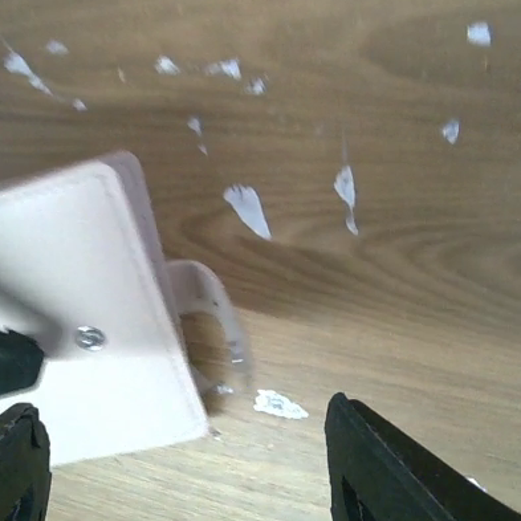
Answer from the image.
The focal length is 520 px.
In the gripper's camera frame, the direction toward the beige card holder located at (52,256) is up.
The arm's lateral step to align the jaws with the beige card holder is 34mm left.
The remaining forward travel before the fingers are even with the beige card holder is 47mm.
